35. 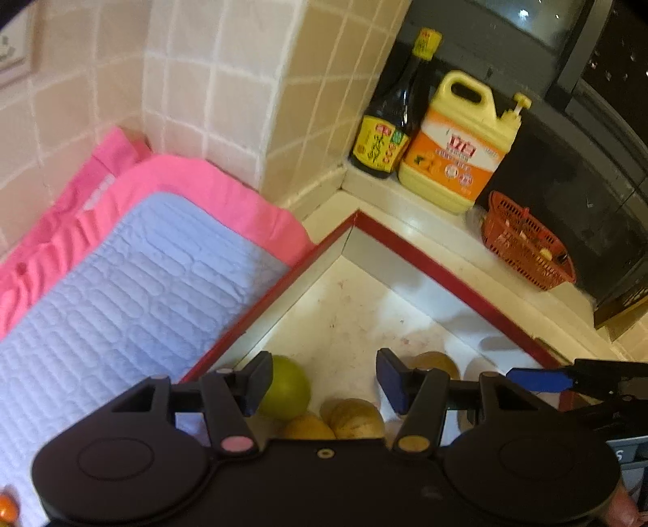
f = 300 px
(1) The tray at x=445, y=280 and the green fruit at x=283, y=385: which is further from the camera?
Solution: the tray
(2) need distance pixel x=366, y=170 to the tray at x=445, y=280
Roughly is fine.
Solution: around 28 cm
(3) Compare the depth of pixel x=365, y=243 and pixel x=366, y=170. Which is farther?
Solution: pixel x=366, y=170
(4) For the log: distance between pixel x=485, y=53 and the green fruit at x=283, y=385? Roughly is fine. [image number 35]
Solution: around 53 cm
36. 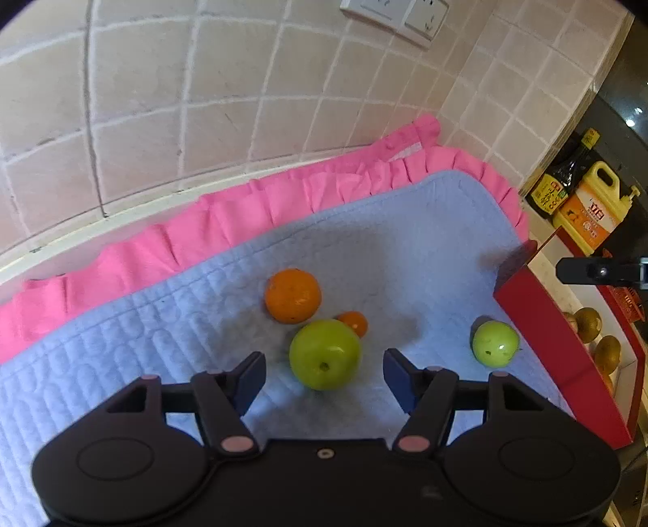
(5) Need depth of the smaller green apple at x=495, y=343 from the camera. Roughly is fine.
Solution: around 25 cm
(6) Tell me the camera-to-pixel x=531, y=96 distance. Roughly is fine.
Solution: around 32 cm
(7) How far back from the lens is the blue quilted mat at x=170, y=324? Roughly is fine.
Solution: around 19 cm
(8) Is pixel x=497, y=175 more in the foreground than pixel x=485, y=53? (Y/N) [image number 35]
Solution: N
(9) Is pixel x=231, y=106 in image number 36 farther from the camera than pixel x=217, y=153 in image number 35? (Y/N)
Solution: N
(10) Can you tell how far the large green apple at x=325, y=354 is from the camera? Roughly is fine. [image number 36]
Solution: around 18 cm
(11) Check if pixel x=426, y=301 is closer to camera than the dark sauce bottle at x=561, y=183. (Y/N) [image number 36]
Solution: Y
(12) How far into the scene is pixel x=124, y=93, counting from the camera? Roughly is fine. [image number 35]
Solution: around 23 cm
